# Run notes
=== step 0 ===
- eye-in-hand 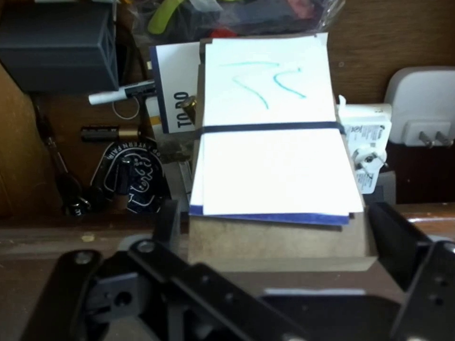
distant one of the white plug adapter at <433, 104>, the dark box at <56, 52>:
The white plug adapter.
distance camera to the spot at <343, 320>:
3.5 inches.
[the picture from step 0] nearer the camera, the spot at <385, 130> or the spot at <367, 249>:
The spot at <367, 249>.
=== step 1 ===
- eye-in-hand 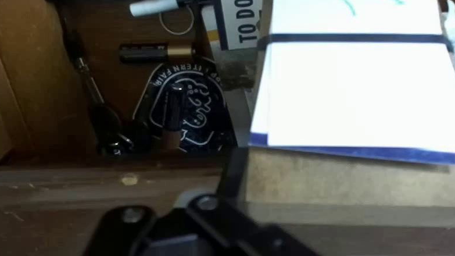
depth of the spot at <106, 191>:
7.3 inches.
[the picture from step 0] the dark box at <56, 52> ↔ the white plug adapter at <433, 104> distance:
10.7 inches.
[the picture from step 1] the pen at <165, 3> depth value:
10.4 inches.
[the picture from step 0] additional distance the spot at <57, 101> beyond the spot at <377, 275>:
1.9 inches.
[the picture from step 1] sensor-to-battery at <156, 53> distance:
11.2 inches.
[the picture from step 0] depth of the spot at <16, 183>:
9.8 inches.
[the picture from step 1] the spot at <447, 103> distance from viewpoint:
5.9 inches.
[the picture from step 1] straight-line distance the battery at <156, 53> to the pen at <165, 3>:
1.4 inches.
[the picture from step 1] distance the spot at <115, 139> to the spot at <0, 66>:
4.1 inches.
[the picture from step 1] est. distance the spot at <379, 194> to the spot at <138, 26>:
8.0 inches.
